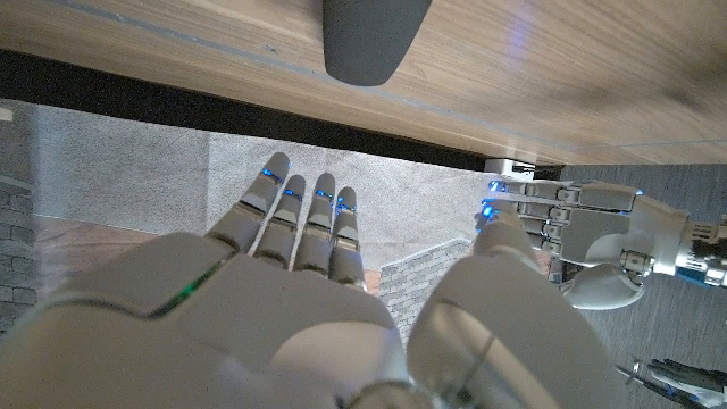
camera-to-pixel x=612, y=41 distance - 7.6 inches
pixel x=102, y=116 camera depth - 16.1 inches
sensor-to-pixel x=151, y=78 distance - 17.3 inches
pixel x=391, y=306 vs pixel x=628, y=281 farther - pixel x=391, y=306
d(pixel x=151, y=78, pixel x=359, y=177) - 16.4 inches
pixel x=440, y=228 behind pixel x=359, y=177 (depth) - 4.0 inches
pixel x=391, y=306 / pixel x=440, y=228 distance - 9.1 inches
